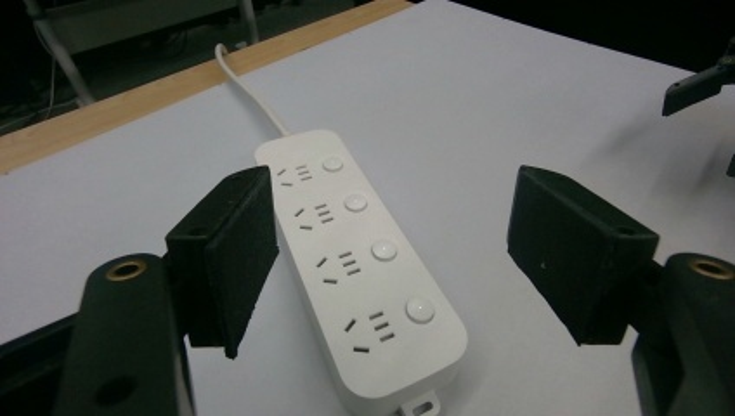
Which is closer to where the photo was taken from, the spot at pixel [453, 233] or the power strip at [364, 260]?
The power strip at [364, 260]
Tell me the distance from the viewpoint to the spot at pixel [45, 214]. Answer in centimetres.
Approximately 28.6 cm
At what distance from the camera does the spot at pixel [635, 240] appear (centimetres)?
Approximately 7.1 cm
Seen from the camera, which is farther off, the spot at pixel [35, 191] or the spot at pixel [52, 264]?
The spot at pixel [35, 191]
what depth is the spot at pixel [226, 149] at
Answer in centimetres.
Approximately 33.6 cm
